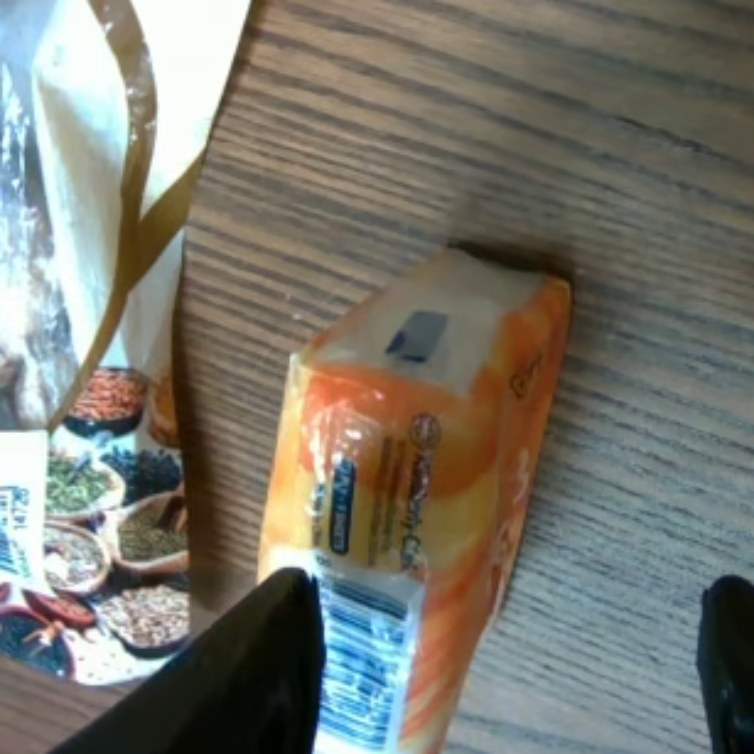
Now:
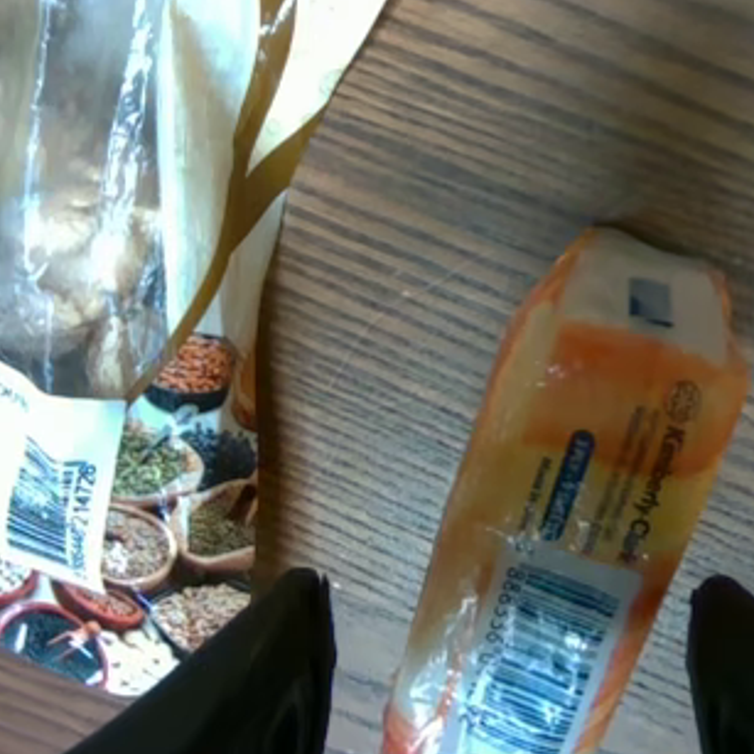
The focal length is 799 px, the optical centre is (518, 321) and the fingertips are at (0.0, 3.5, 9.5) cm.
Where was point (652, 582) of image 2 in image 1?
[436, 588]
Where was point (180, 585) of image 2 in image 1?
[118, 589]
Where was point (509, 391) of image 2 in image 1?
[290, 428]
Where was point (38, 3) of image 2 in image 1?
out of view
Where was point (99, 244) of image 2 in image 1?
[5, 294]
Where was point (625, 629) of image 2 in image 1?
[421, 630]
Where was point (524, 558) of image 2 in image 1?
[324, 570]
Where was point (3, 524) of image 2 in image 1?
out of view
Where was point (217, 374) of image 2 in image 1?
[127, 402]
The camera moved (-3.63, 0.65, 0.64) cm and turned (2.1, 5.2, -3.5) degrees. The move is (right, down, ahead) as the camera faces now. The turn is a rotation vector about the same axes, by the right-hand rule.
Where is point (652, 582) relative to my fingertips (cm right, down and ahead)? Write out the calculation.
In image 1: (436, 588)
Lens distortion: small
With the camera's turn undone = (436, 588) rotated by (-2.1, -5.2, 3.5) degrees = (343, 617)
Shift in x = 343 - 652 = -309 px
Pixels from centre = 343 - 518 = -175 px
Depth = (focal length * move right - pixels from centre * move ahead) / shift = (799 * (-3.63) - (-175) * 0.64) / (-309) = (-2900.37 - (-112)) / (-309) = -2788.37 / (-309) = 9.0 cm
Right of the camera = (x - centre x) * depth / focal length = (652 - 518) * 9.0 / 799 = 1.5 cm
Down from the camera = (y - centre y) * depth / focal length = (582 - 321) * 9.0 / 799 = 2.9 cm
From the fingertips = (right, down, depth) - fingertips = (1.5, 2.9, 9.0) - (0.0, 3.5, 9.5) = (1.5, -0.6, -0.5) cm
Between the fingers? yes
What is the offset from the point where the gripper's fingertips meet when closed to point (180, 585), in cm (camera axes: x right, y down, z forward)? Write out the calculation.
In image 1: (118, 589)
Lens distortion: small
With the camera's turn undone = (118, 589) rotated by (-2.1, -5.2, 3.5) degrees = (-1, 608)
Shift in x = -1 - 180 = -181 px
Pixels from centre = -1 - 518 = -519 px
Depth = (focal length * move right - pixels from centre * move ahead) / shift = (799 * (-3.63) - (-519) * 0.64) / (-181) = (-2900.37 - (-332.16)) / (-181) = -2568.21 / (-181) = 14.2 cm
Right of the camera = (x - centre x) * depth / focal length = (180 - 518) * 14.2 / 799 = -6.0 cm
Down from the camera = (y - centre y) * depth / focal length = (585 - 321) * 14.2 / 799 = 4.7 cm
From the fingertips = (right, down, depth) - fingertips = (-6.0, 4.7, 14.2) - (0.0, 3.5, 9.5) = (-6.0, 1.2, 4.7) cm
Between the fingers? no
